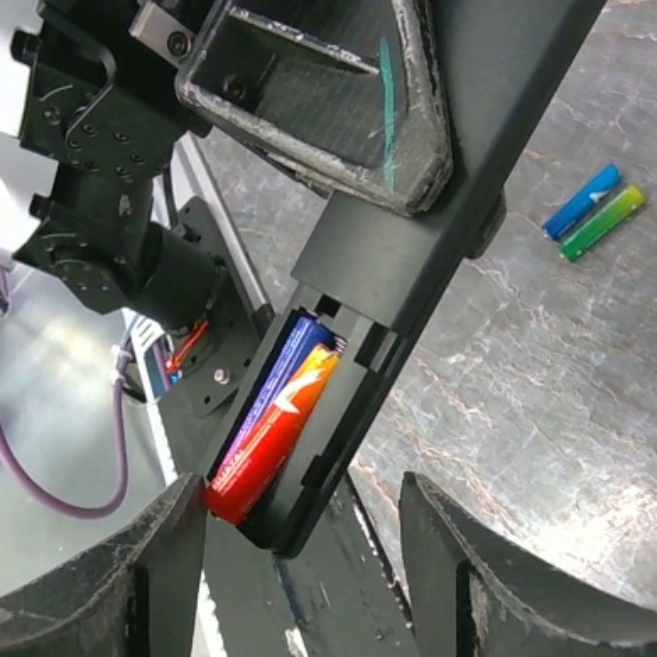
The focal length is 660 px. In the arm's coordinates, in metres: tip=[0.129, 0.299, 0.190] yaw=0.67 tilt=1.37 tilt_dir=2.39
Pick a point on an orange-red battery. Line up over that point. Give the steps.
Orange-red battery: pixel (237, 485)
Going straight down, the gripper lands at: (301, 487)
Offset right in the picture ≈ -0.005 m
Offset up in the picture ≈ -0.002 m
Picture right, in the arm's axes = (cos(yaw), sin(yaw)) = (cos(0.67), sin(0.67)) = (0.784, 0.621)
Picture up, in the arm's axes = (-sin(yaw), cos(yaw)) = (-0.621, 0.784)
Move = offset right · picture right + offset up · picture up = -0.005 · (0.784, 0.621) + (-0.002) · (-0.621, 0.784) = (-0.003, -0.005) m
New position = tip + move = (0.129, 0.299) + (-0.003, -0.005) = (0.126, 0.294) m
Distance to move = √((-0.003)² + (-0.005)²) = 0.006 m
Lined up already (within 0.02 m)? 0.006 < 0.02, so yes
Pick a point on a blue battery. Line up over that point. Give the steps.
Blue battery: pixel (578, 206)
Going straight down, the gripper lands at: (301, 487)
Offset right in the picture ≈ 0.043 m
Offset up in the picture ≈ 0.175 m
Picture right, in the arm's axes = (cos(yaw), sin(yaw)) = (cos(0.67), sin(0.67)) = (0.784, 0.621)
Picture up, in the arm's axes = (-sin(yaw), cos(yaw)) = (-0.621, 0.784)
Move = offset right · picture right + offset up · picture up = 0.043 · (0.784, 0.621) + 0.175 · (-0.621, 0.784) = (-0.075, 0.164) m
New position = tip + move = (0.129, 0.299) + (-0.075, 0.164) = (0.054, 0.463) m
Distance to move = √((-0.075)² + 0.164²) = 0.180 m
Lined up already (within 0.02 m)? 0.180 ≥ 0.02, so no
